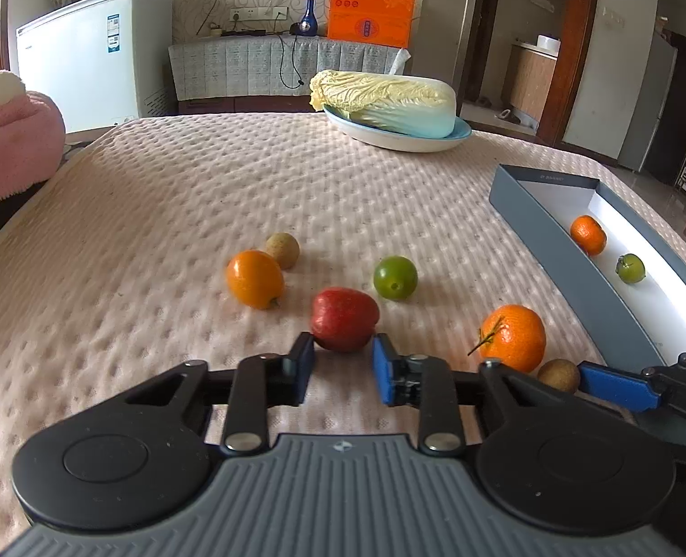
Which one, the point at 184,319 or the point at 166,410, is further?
the point at 184,319

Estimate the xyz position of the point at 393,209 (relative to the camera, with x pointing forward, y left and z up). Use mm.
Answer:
(283, -43, 59)

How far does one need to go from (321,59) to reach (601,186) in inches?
58.86

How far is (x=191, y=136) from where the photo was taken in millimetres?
373

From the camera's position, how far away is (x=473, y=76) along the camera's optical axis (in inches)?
110.25

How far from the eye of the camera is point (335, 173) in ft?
1.061

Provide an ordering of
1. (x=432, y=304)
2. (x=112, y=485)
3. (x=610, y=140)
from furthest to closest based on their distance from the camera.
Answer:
(x=610, y=140)
(x=432, y=304)
(x=112, y=485)

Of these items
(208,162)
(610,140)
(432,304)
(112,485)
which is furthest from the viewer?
(610,140)

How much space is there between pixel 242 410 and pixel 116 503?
0.127 feet

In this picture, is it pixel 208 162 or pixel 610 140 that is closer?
pixel 208 162

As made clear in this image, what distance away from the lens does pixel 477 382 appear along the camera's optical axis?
0.094 m

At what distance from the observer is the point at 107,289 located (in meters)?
0.183

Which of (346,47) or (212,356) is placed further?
(346,47)

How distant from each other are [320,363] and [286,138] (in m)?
0.307

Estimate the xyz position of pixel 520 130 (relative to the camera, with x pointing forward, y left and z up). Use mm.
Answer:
(2403, -1529, 1250)

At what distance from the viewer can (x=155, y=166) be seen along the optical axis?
12.13 inches

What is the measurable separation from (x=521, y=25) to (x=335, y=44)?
8.512 ft

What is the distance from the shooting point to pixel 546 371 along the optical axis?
6.02 inches

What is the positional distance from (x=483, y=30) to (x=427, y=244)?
3.545 meters

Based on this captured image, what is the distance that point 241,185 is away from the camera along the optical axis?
0.954 feet

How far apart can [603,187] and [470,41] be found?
6.489ft

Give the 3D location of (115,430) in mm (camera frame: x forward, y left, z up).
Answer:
(56, 50, -34)

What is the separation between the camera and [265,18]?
1.506 metres
